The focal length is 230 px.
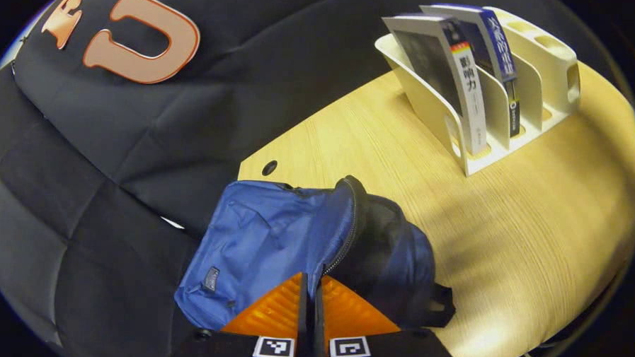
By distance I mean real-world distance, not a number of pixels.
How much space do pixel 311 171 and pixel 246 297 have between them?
358 mm

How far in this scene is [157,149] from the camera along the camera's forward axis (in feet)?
1.982

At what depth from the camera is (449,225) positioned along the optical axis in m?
0.281

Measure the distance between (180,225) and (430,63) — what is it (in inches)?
38.71

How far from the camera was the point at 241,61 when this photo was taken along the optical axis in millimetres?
497

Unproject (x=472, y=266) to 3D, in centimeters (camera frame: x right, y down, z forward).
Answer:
(20.4, 12.8, 22.2)

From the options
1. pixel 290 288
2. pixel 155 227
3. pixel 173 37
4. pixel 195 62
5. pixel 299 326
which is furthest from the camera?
pixel 155 227

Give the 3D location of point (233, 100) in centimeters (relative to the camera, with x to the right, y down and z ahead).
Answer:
(-24.4, -26.4, 59.6)

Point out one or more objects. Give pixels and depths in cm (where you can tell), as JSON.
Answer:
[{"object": "wooden table", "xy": [524, 227]}, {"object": "white bookshelf", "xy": [542, 76]}, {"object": "blue schoolbag", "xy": [262, 241], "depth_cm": 32.9}, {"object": "grey-white book", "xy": [453, 76], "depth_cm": 22.9}, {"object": "blue book", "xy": [493, 39]}]

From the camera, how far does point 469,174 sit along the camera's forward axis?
302mm

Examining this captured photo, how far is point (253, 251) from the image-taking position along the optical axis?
323 mm

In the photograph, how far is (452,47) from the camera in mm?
182

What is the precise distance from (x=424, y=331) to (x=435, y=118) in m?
0.358

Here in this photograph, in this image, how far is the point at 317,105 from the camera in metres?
0.685

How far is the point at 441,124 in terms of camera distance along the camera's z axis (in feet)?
1.034

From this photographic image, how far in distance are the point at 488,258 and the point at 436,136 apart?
272mm

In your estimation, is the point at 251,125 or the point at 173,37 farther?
the point at 251,125

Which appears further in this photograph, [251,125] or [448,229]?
[251,125]
